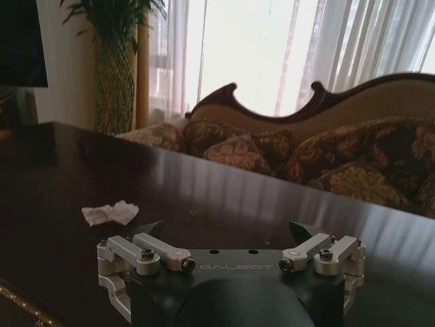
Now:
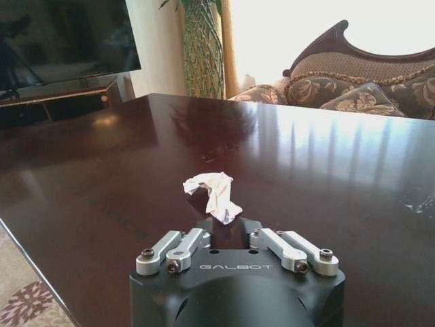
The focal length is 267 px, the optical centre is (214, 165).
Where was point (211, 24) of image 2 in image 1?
[125, 62]
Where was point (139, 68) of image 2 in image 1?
[46, 86]
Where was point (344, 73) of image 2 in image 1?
[229, 124]
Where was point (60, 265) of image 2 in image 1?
out of view
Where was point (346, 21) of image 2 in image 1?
[235, 83]
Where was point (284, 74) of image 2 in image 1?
[186, 116]
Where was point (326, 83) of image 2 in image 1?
[215, 129]
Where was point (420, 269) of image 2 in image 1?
[178, 235]
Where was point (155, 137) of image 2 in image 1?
[52, 161]
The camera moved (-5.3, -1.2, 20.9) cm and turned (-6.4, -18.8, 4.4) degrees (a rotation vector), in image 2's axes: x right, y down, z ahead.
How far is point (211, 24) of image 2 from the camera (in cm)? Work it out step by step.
Match in image 1: (125, 62)
Lens distortion: small
Without the rotation = (125, 62) rotated by (6.4, 18.8, -4.4) degrees = (205, 37)
Shift in y = 37 − 24 = 13 px
Pixels from centre = 37 − 165 = -128 px
Depth = (focal length × move down − pixels from centre × move ahead) ÷ shift = (267 × (-1.2) − (-128) × 20.9) ÷ 13 = (-320.4 − (-2675.2)) ÷ 13 = 2354.8 ÷ 13 = 181.1 cm
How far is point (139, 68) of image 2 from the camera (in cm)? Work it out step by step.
Match in image 1: (46, 86)
Lens distortion: small
Without the rotation = (46, 86) rotated by (6.4, 18.8, -4.4) degrees = (141, 74)
Shift in y = 74 − 68 = 6 px, too small to triangulate
Depth by eye ≈ 220.7 cm
